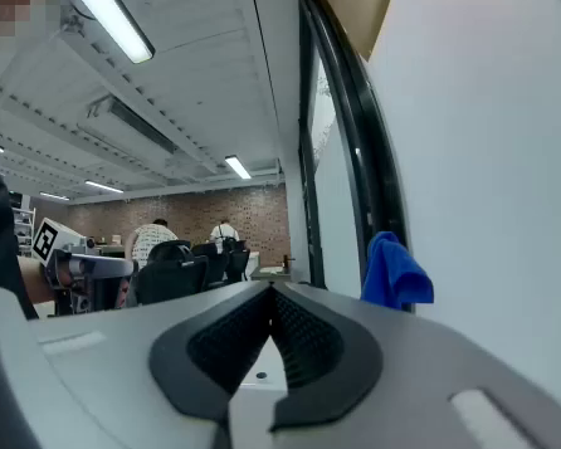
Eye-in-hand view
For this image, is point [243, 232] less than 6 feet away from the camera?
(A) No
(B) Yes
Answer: (A)
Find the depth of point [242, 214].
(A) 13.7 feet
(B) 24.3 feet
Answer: (A)
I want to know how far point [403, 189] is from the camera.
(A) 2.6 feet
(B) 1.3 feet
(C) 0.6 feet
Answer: (B)
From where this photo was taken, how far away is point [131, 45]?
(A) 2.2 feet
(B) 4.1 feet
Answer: (A)
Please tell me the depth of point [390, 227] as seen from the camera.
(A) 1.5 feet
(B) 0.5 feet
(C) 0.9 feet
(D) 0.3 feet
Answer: (A)
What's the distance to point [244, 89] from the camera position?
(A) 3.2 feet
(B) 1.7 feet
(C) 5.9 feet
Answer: (C)
